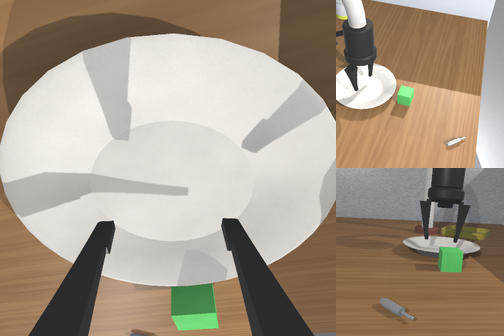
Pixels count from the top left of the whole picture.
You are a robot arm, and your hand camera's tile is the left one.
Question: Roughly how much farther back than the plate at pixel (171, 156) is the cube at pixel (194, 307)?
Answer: 6 centimetres

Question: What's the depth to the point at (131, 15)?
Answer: 9 centimetres

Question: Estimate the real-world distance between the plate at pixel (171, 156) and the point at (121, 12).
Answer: 7 centimetres

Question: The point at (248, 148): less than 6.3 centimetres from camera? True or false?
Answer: False

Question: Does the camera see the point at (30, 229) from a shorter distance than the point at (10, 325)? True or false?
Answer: True

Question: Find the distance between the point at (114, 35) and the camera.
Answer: 9 centimetres

